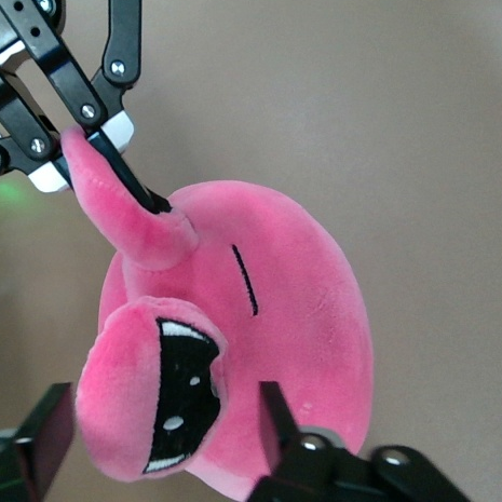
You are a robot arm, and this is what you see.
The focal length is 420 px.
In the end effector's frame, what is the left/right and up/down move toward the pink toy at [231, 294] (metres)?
right: 0.028 metres; up: 0.035 metres
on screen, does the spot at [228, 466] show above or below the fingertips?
below
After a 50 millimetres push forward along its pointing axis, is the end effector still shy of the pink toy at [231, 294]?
nope
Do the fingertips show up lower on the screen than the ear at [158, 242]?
yep
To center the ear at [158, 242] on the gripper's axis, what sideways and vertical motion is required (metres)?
left: 0.003 metres; up: 0.060 metres
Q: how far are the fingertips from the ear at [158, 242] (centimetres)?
6.1 centimetres
